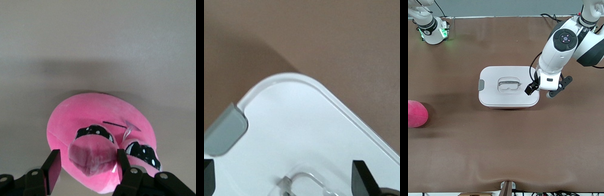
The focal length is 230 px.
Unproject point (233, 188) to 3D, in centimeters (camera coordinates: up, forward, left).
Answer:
(-11.3, 29.6, 8.6)

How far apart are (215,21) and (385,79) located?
0.320 meters

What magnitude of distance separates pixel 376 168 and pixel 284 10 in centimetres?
28.0

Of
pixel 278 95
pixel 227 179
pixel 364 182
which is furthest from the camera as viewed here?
pixel 227 179

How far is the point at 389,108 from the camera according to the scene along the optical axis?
45.0cm

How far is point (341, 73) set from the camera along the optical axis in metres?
0.424

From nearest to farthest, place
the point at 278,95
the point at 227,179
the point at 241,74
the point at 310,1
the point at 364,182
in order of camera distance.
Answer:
the point at 364,182, the point at 278,95, the point at 227,179, the point at 310,1, the point at 241,74

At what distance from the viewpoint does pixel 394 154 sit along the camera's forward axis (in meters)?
0.310

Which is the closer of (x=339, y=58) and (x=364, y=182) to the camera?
(x=364, y=182)

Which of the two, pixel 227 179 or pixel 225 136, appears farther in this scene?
pixel 227 179

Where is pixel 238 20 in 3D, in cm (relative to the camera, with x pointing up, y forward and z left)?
(13.2, 38.5, 10.7)

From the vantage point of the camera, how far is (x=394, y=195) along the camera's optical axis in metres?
0.110

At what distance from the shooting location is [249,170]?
0.291 metres

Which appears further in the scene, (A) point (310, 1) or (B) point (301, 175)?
(A) point (310, 1)

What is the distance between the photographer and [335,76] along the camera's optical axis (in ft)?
1.393

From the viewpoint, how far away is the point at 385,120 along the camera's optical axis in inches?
17.98

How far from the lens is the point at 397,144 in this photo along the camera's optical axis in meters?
0.474

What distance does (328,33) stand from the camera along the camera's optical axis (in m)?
0.402

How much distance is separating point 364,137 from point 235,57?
0.831 feet

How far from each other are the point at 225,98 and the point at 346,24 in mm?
252

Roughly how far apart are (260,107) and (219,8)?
0.214 meters

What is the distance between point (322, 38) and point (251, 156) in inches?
9.15

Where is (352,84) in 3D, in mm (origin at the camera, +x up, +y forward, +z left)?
(25, 432, -94)
